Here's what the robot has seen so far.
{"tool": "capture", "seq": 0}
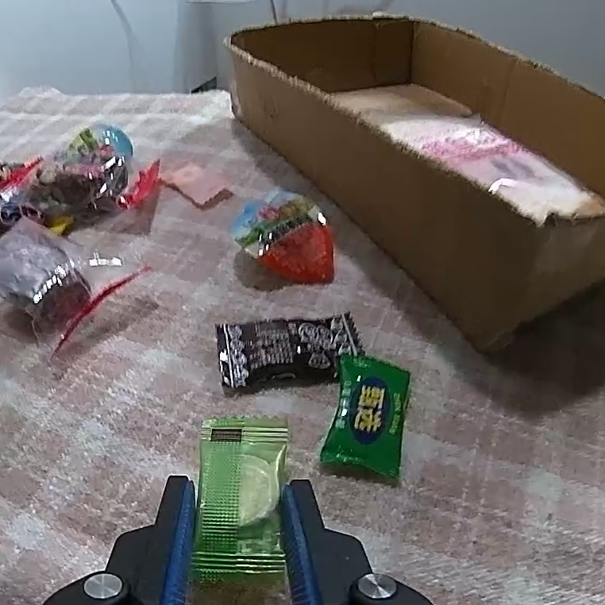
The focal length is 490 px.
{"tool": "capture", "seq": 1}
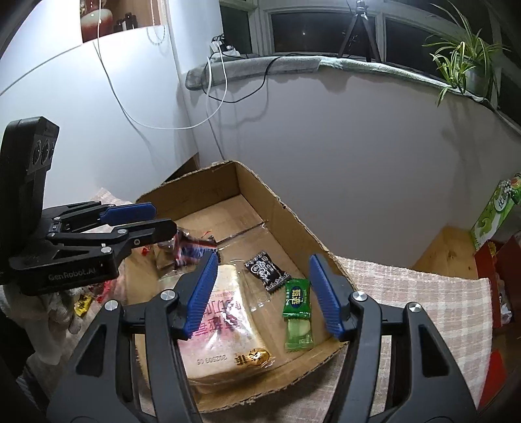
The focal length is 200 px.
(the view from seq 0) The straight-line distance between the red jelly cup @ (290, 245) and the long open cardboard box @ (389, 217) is 4.3cm.
